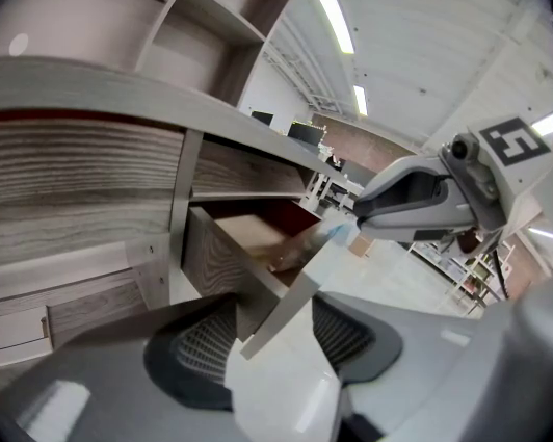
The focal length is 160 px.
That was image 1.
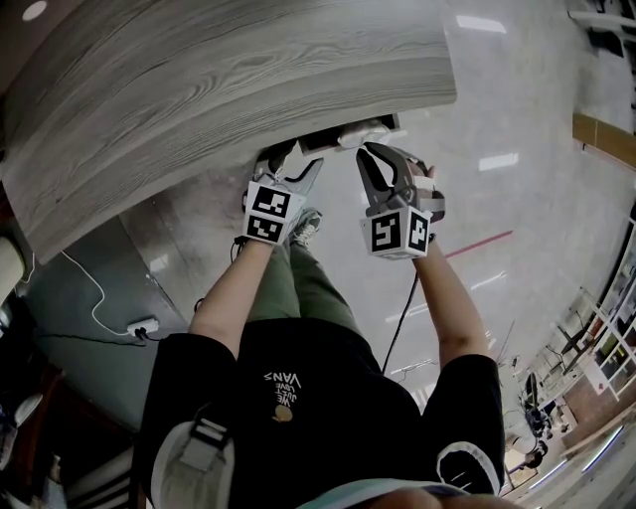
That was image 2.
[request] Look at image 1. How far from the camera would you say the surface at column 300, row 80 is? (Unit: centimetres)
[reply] 329.1 cm.
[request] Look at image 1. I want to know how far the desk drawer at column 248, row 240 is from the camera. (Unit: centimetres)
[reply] 20.7 cm.
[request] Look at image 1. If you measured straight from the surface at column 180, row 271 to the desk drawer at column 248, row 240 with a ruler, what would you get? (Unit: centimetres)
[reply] 9.6 cm.
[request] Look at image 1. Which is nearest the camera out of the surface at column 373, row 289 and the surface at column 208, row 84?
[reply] The surface at column 208, row 84.
